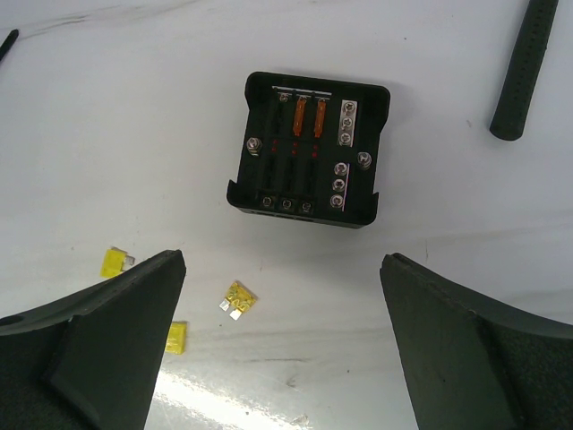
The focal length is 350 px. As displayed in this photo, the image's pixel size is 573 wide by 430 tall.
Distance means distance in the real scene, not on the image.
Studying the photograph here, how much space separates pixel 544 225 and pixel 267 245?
0.598ft

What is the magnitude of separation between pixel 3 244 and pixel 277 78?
0.735 feet

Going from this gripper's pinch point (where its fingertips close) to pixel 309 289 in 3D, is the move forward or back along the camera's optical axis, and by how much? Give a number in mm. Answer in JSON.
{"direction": "forward", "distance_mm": 82}

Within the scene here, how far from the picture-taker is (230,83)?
0.251 metres

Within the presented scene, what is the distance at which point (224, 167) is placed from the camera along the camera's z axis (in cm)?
24.4

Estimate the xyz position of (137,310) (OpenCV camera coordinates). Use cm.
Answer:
(-4.5, 2.8, 10.4)

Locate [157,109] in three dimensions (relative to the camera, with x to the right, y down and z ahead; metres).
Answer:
(-0.095, -0.077, 0.252)

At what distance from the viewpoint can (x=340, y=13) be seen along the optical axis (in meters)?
0.253

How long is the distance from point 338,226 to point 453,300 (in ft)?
0.450

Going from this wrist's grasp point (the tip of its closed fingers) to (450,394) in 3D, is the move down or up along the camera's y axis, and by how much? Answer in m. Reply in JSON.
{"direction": "down", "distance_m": 0.028}

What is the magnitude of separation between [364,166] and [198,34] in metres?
0.158

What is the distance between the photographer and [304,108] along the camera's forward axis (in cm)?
21.9

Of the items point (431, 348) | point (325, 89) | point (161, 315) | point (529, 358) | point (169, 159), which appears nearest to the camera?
point (529, 358)

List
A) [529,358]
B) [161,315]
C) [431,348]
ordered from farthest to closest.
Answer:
[161,315] → [431,348] → [529,358]

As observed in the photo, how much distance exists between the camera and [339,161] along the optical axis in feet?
0.704

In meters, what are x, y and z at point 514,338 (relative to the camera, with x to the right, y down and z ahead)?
(0.042, 0.023, 0.065)

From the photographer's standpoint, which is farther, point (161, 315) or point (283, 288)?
point (283, 288)

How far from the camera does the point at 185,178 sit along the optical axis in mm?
244

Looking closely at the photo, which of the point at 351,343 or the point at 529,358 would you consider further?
the point at 351,343

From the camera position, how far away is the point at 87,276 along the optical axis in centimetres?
24.0

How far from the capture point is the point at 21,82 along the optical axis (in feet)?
0.855

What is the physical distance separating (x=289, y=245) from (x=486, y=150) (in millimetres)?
147

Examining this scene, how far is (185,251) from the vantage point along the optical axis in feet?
0.782

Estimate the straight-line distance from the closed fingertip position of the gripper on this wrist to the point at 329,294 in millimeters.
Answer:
93

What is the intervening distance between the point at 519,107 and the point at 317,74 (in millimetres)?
134

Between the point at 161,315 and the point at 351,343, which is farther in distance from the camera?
the point at 351,343

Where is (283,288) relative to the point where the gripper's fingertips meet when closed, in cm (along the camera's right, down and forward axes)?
(0.2, 2.9, 8.3)
